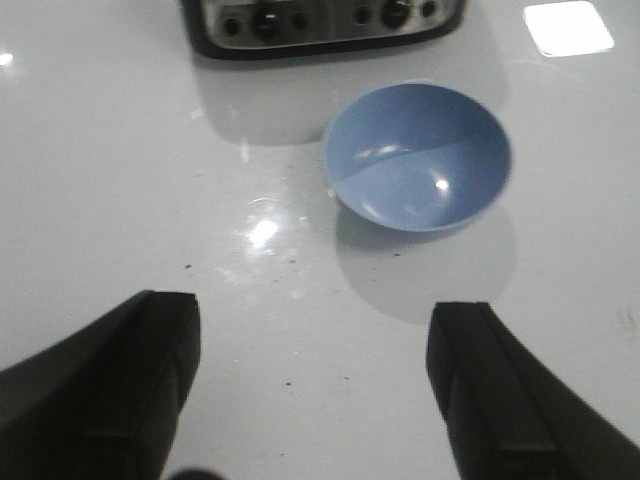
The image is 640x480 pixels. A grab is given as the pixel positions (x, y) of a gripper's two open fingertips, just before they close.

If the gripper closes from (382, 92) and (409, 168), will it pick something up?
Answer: Yes

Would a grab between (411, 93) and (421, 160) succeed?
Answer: Yes

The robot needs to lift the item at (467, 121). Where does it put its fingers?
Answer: [[440, 179], [518, 192]]

